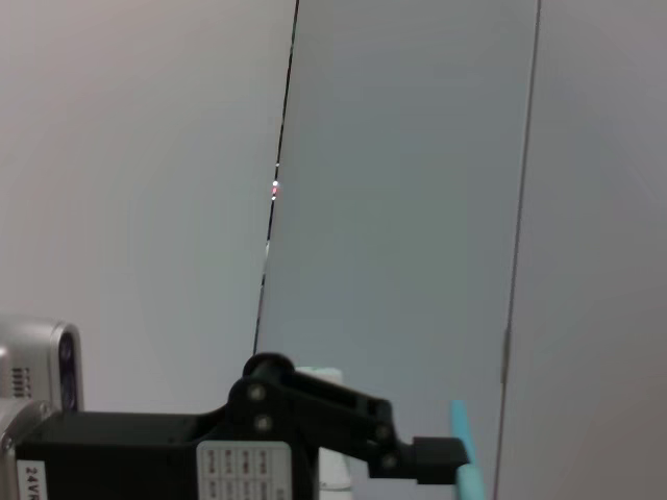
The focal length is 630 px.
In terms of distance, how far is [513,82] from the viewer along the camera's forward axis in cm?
59.5

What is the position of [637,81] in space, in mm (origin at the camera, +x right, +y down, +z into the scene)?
(234, -134, 504)

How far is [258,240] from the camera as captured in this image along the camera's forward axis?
2.841 ft

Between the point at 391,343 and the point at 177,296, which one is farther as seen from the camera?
the point at 177,296

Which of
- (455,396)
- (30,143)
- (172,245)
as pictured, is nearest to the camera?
(455,396)

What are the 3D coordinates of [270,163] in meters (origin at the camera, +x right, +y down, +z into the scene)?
(-0.097, -0.122, 0.872)

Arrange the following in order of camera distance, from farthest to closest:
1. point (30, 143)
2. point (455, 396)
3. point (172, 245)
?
1. point (172, 245)
2. point (30, 143)
3. point (455, 396)

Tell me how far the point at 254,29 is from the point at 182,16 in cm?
10.2

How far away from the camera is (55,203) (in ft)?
2.328

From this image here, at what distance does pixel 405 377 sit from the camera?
2.135ft

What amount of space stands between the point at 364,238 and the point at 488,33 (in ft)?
0.827

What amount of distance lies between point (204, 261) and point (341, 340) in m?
0.216

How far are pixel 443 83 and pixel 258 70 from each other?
30.1cm

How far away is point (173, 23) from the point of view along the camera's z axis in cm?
78.4

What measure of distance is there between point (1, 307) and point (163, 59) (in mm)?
342

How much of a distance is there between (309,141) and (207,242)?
18.7 centimetres

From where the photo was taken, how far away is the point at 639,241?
48.6cm

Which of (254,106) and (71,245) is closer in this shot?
(71,245)

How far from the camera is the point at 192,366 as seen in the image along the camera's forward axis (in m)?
0.815

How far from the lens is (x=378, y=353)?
0.686m

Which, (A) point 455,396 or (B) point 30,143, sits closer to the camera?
(A) point 455,396

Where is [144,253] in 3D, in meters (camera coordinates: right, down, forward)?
(-0.239, 0.003, 0.771)

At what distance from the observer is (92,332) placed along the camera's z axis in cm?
73.9
